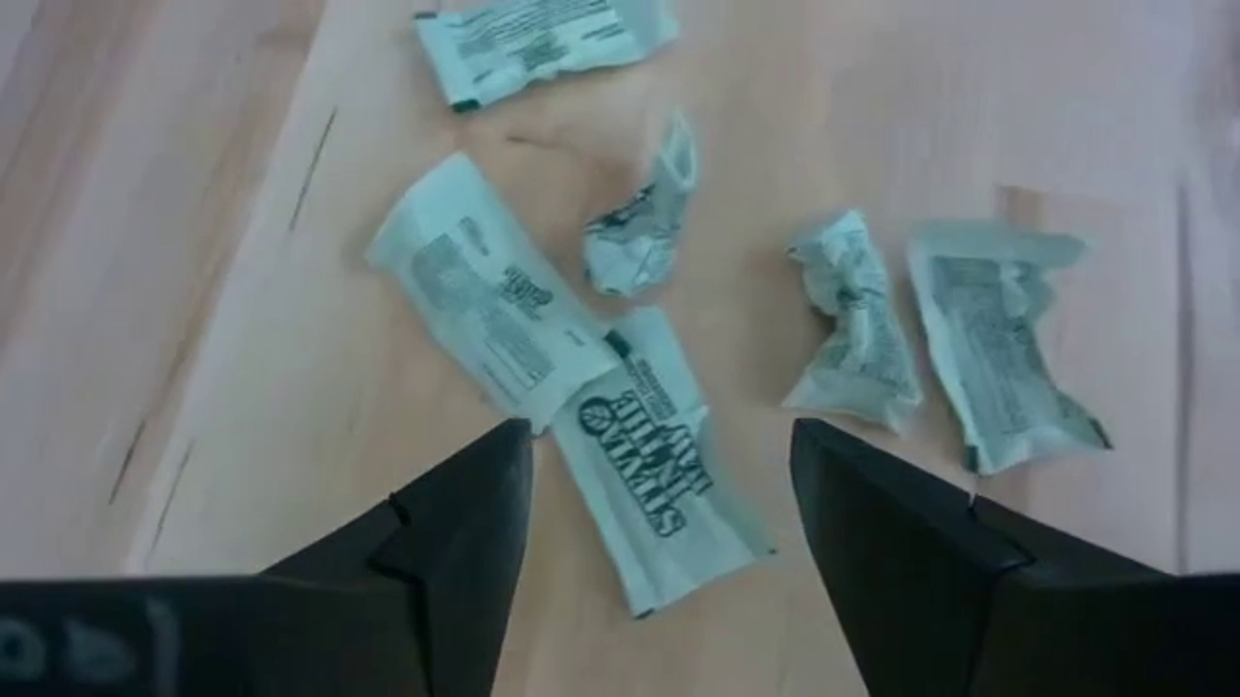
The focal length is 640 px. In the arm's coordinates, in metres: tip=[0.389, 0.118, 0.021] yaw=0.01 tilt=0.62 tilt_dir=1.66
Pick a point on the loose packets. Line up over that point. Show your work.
Loose packets: at (650, 455)
Going straight down, the gripper lands at: (675, 464)
Error right in the picture ≈ -0.006 m
Error up in the picture ≈ 0.002 m
Picture right, in the arm's axes = (cos(yaw), sin(yaw)) = (cos(0.01), sin(0.01)) = (1.000, 0.010)
Picture up, in the arm's axes = (-sin(yaw), cos(yaw)) = (-0.010, 1.000)
Move = error right × picture right + error up × picture up = -0.006 × (1.000, 0.010) + 0.002 × (-0.010, 1.000) = (-0.006, 0.002) m
New position = tip + move = (0.389, 0.118) + (-0.006, 0.002) = (0.383, 0.120) m
Distance to move = √((-0.006)² + 0.002²) = 0.006 m
Lined up to begin with (within 0.02 m)? 0.006 < 0.02, so yes
